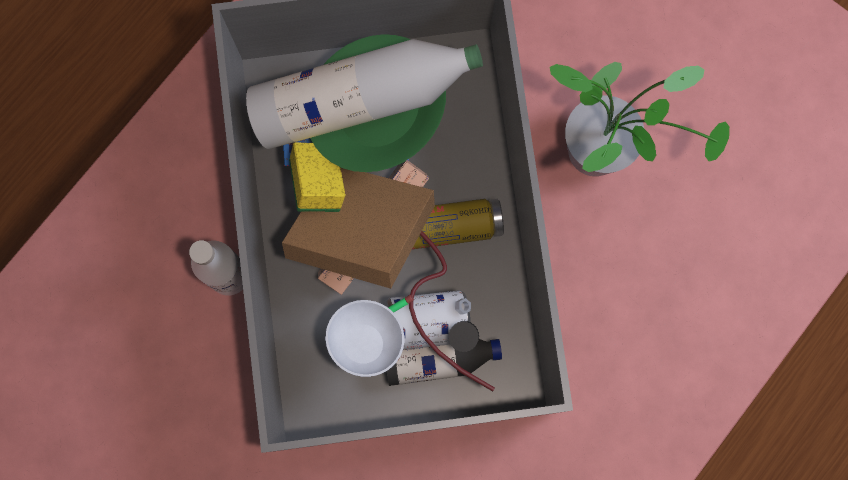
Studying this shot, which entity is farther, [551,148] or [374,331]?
[551,148]

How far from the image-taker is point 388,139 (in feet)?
5.357

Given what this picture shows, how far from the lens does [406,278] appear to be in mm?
1777

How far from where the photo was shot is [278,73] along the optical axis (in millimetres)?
1826

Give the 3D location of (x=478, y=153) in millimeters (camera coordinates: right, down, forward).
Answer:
(82, -130, 1808)

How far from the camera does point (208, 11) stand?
263.5 centimetres

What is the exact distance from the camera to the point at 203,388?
175.2cm

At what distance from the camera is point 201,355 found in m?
1.760

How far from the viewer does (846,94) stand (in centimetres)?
183.0

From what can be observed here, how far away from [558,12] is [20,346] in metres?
0.949

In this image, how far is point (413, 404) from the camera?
1747 mm

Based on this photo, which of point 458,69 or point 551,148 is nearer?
point 458,69

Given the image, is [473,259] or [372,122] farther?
[473,259]

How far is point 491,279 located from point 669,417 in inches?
12.89

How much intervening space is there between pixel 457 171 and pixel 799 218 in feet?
1.695

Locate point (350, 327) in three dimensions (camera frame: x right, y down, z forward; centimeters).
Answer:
(-10.0, 11.9, 163.8)

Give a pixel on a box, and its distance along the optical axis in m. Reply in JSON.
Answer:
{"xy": [363, 229], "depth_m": 1.609}

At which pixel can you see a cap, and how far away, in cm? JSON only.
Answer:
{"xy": [463, 336], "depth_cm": 162.8}

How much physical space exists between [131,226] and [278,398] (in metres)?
0.345
